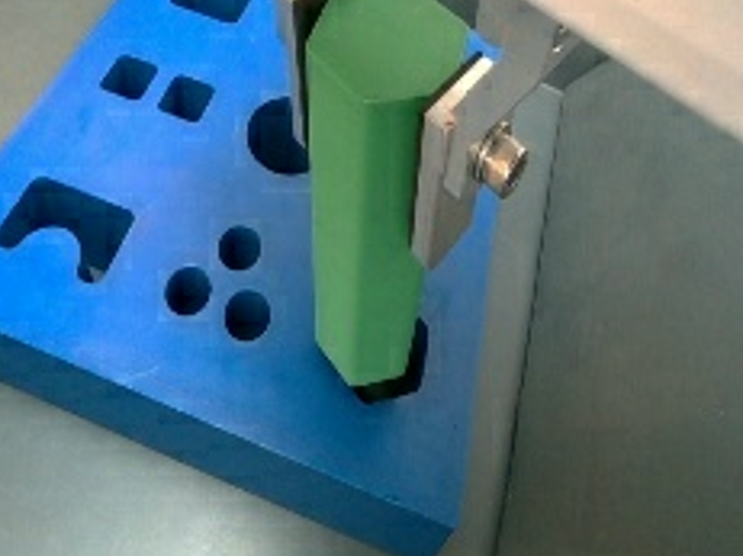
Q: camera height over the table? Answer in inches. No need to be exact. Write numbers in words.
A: Nine inches.
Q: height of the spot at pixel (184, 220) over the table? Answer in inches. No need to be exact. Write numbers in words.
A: Two inches.
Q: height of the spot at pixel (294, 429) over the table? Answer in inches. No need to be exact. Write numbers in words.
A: Two inches.
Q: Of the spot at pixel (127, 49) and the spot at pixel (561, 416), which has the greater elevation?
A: The spot at pixel (127, 49).
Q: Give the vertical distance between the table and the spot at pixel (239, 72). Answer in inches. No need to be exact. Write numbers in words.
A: Two inches.
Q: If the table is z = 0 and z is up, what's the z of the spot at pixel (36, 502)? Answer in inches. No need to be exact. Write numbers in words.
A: Zero inches.
